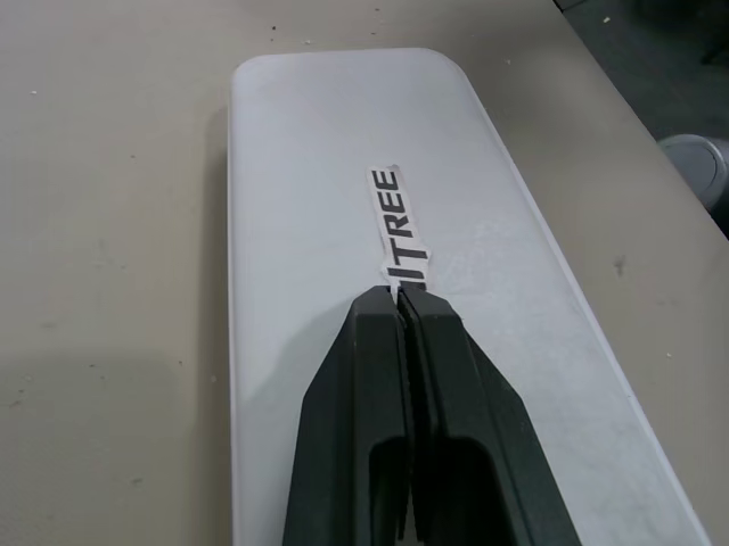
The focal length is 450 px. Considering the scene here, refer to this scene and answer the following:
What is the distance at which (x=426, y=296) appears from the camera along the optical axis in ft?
0.289

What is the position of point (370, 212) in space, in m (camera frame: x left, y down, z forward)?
(-0.002, -0.017, 0.117)

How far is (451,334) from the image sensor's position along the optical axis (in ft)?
0.238

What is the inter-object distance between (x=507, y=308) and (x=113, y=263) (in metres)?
0.118

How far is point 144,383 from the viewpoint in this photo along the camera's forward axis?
118mm

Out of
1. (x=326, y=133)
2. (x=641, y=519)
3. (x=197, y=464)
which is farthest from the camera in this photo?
(x=326, y=133)

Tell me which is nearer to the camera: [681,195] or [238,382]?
[238,382]

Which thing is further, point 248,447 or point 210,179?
point 210,179

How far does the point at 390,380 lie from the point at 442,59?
13.6 cm

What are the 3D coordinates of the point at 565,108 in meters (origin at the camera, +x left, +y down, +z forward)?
(-0.085, -0.071, 0.190)

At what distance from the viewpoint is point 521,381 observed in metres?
0.093

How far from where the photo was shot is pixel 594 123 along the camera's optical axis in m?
0.186

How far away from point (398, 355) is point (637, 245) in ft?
0.393

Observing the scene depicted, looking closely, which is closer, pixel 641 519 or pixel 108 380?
pixel 641 519

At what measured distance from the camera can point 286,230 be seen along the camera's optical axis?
0.114 meters

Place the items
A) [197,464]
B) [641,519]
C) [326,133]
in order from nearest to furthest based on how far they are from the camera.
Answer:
[641,519] < [197,464] < [326,133]

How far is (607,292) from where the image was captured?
0.437 feet

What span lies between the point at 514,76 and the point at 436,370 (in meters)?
0.178

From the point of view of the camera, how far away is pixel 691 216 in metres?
0.160

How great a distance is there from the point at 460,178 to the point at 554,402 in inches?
2.57

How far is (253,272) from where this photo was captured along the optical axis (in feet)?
0.359

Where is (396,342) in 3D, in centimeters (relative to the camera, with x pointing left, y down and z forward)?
(-0.5, 1.1, 7.1)

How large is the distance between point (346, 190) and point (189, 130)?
0.291 feet
